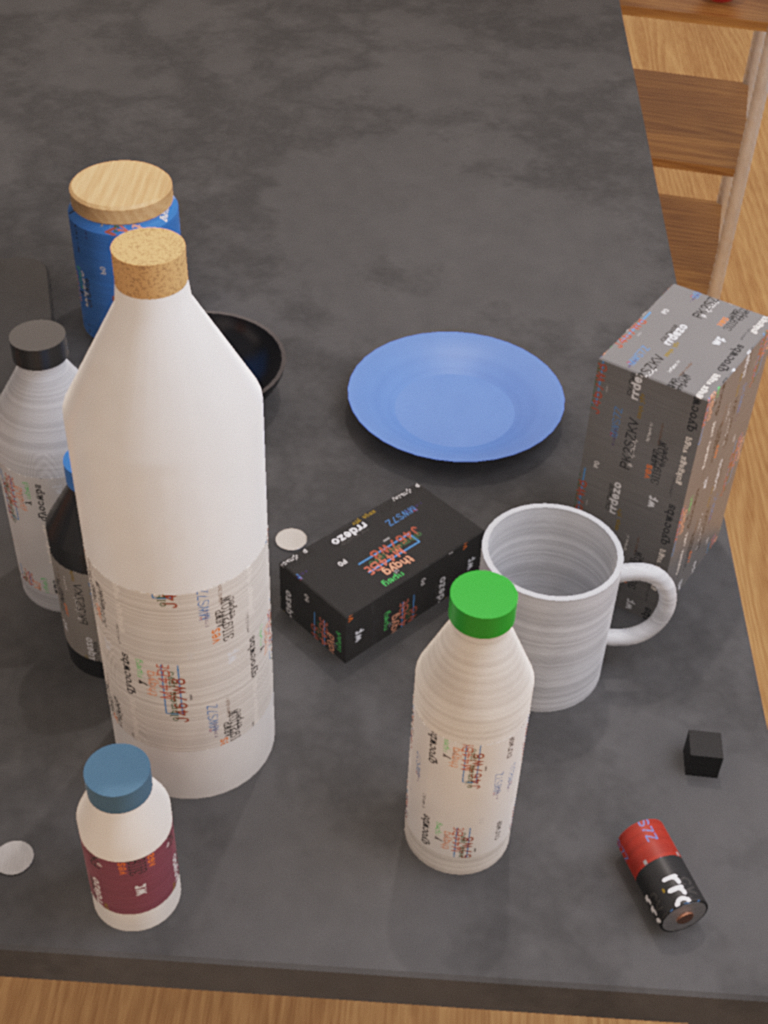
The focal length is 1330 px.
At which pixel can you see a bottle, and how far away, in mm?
(128, 839), 606 mm

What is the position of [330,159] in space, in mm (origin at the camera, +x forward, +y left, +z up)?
(1265, 51, 336)

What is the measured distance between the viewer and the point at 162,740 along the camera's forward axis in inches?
26.81

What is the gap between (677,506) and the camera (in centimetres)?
75.8

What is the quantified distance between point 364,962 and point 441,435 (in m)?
0.41

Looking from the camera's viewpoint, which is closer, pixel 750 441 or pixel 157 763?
pixel 157 763

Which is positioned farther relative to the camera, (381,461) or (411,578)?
(381,461)

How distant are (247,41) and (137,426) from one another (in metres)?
1.03

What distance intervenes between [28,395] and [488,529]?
0.26 m

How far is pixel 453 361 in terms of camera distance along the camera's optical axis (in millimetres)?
1008

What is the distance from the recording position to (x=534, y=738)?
2.462 ft

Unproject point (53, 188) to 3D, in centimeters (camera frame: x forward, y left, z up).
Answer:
(120.6, 30.0, 29.4)

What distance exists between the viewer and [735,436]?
0.80 m

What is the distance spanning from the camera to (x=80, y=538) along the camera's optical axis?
706 millimetres

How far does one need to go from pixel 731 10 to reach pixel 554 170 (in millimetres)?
572

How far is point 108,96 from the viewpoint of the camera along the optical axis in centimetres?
135.3

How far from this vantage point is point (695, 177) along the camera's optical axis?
2.61m

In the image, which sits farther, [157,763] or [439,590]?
[439,590]
